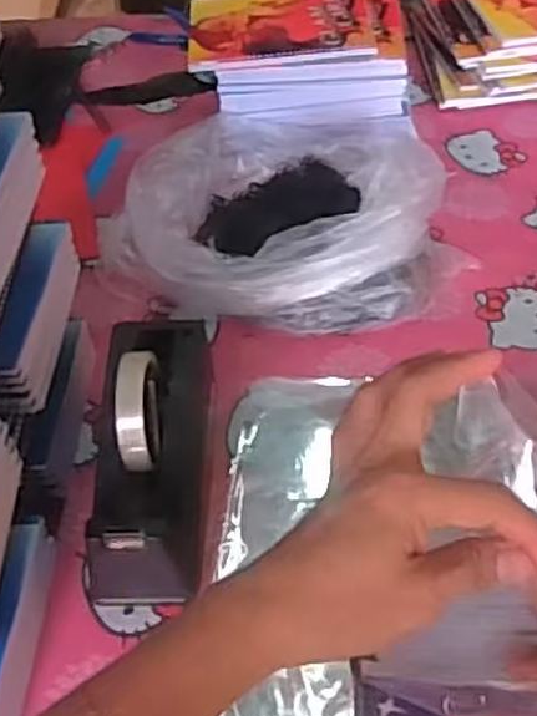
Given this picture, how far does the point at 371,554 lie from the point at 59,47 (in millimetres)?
1043

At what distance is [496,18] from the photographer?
1.021 metres

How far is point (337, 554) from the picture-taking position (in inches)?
14.43

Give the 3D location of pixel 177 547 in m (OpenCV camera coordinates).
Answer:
(-0.065, 0.135, 0.652)

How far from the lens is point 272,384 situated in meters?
0.792

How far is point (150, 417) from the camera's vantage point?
651mm

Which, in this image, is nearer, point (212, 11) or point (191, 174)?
point (191, 174)

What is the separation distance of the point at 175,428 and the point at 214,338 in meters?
0.156

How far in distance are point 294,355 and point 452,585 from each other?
0.458 meters

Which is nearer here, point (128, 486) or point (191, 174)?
point (128, 486)

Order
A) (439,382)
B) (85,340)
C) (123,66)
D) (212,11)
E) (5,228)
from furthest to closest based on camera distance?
(123,66) → (212,11) → (85,340) → (5,228) → (439,382)

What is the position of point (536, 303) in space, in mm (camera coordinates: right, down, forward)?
(254, -52, 828)

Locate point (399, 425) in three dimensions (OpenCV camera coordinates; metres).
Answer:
(0.059, 0.030, 0.400)

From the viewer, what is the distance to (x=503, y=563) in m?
0.389

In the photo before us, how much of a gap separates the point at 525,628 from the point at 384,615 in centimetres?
9.8

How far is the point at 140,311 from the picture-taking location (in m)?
0.870

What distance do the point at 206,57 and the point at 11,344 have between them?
451 millimetres

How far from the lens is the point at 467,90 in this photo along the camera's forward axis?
103.9 cm

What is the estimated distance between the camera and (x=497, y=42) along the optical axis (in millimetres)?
985

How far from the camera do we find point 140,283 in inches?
34.36

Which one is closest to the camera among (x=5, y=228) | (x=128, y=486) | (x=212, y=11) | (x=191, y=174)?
(x=5, y=228)

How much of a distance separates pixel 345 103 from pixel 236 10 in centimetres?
17.9
